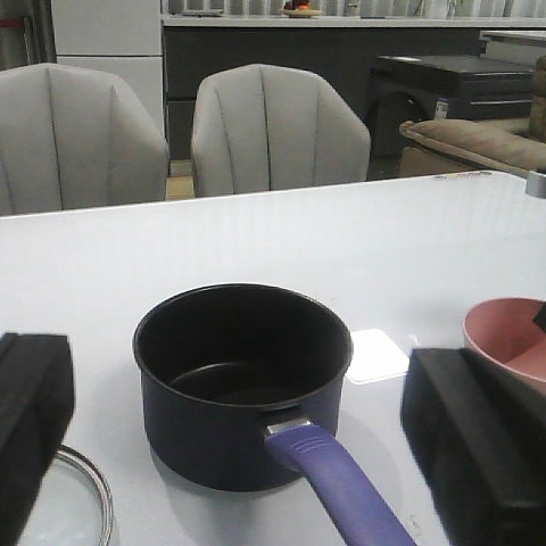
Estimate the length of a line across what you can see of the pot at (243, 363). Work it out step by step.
True size: about 13.7 cm
Edge pixels: (161, 459), (337, 406)
Apparent size = sqrt((337 - 161)^2 + (459 - 406)^2) = 184 px
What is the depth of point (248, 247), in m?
0.804
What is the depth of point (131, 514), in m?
0.390
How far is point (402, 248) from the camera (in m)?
0.814
